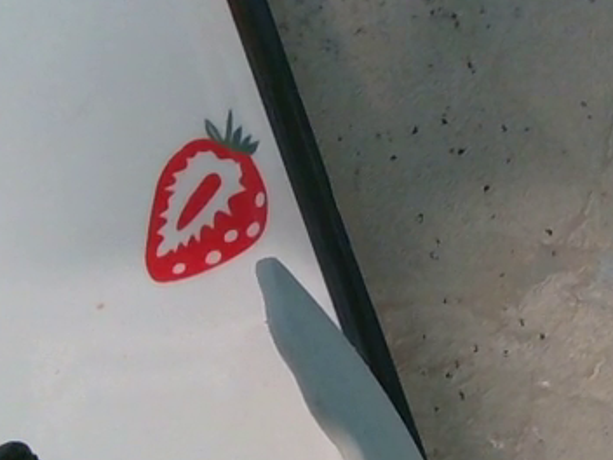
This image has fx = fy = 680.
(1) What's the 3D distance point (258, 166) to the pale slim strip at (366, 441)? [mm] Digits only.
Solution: 77
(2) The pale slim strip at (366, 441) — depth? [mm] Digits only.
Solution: 121
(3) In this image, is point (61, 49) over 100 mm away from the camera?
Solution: yes
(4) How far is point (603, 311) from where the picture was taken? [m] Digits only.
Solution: 0.16
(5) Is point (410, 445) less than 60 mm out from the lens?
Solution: no
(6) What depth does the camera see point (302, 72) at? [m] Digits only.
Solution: 0.18
